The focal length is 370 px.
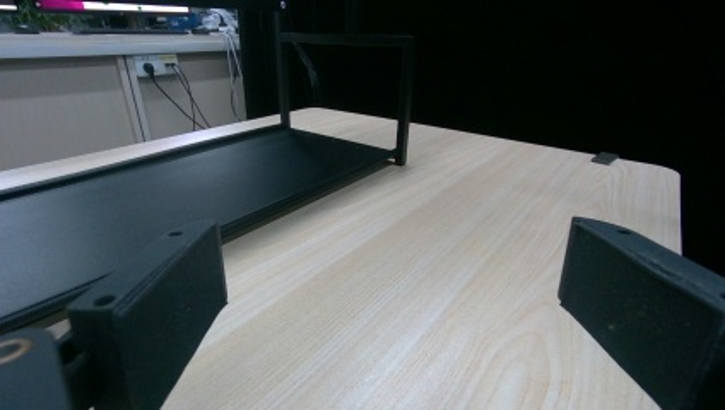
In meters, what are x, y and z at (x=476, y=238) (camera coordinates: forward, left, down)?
(0.283, -0.087, 0.025)

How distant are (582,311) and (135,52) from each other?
5.595ft

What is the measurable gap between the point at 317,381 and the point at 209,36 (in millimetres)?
1800

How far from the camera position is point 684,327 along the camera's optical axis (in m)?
0.061

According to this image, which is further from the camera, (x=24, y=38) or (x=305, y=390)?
(x=24, y=38)

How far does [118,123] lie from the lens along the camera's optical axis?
4.658ft

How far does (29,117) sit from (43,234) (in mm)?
1330

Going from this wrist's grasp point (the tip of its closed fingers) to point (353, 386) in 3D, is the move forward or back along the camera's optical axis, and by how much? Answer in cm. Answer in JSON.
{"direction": "forward", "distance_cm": 4.8}

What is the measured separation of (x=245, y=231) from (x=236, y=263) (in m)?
0.045

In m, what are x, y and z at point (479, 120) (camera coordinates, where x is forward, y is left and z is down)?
(0.998, -0.316, -0.229)

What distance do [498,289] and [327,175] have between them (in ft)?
0.712

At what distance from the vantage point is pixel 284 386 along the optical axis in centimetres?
16.1

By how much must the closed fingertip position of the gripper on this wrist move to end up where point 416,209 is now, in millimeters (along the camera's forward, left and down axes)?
(216, -38, -4)

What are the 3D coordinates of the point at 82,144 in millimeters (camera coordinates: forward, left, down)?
(1352, 1026, -225)

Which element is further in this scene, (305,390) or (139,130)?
(139,130)

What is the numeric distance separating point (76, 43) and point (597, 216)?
1634mm

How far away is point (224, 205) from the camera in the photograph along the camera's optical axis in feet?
1.040

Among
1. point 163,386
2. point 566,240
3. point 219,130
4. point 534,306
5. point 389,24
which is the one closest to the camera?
point 163,386

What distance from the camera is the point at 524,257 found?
26.1 centimetres

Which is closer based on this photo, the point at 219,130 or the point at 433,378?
the point at 433,378

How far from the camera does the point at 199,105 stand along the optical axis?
64.17 inches

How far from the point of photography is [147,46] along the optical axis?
141.8 cm

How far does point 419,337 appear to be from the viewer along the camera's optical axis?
7.45 inches

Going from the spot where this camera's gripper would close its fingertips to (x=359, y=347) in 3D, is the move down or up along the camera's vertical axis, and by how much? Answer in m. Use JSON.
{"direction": "down", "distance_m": 0.062}

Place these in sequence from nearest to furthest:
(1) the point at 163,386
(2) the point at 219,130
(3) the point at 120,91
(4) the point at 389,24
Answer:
1. (1) the point at 163,386
2. (2) the point at 219,130
3. (4) the point at 389,24
4. (3) the point at 120,91

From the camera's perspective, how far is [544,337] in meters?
0.190

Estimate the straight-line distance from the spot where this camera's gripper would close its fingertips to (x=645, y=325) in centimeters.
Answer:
6.4
